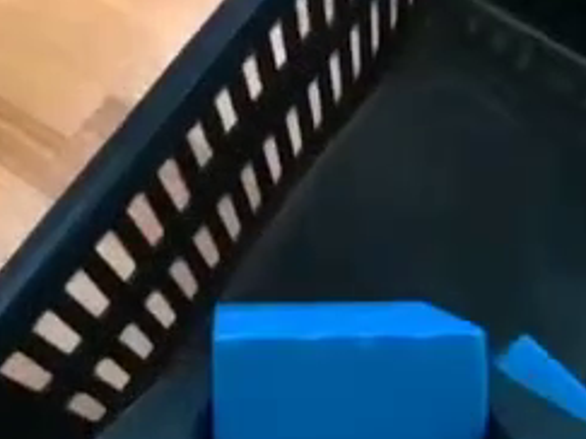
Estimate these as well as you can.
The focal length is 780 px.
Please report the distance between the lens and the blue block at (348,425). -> 3.3 in
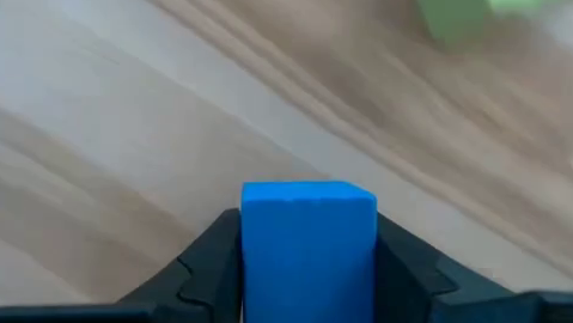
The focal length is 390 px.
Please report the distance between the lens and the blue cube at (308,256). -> 3.3 in
